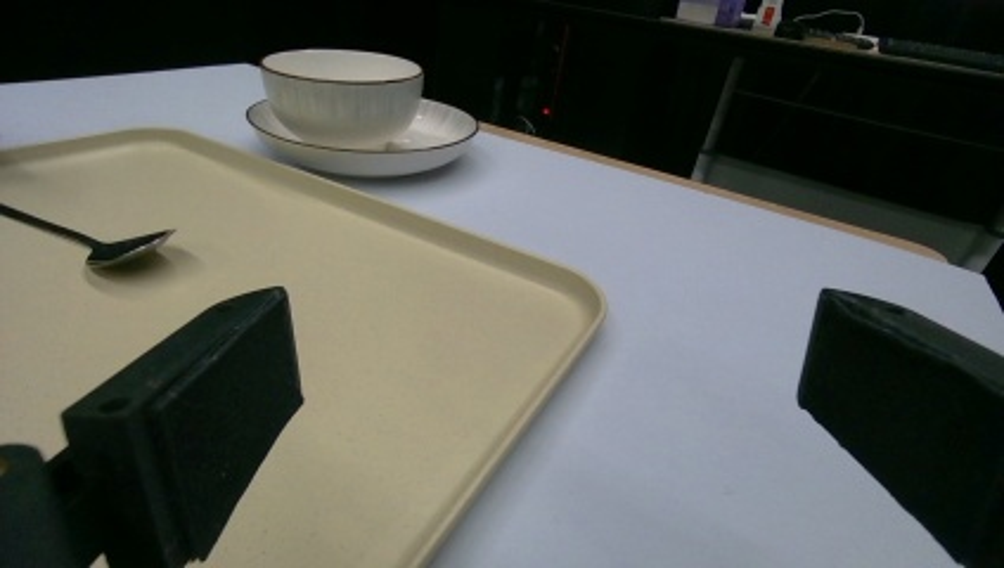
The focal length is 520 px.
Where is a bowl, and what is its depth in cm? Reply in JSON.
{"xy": [344, 93], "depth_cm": 33.4}
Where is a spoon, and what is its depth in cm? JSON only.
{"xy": [110, 254], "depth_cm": 24.1}
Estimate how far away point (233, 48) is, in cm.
81.2
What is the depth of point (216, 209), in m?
0.305
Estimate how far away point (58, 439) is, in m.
0.162
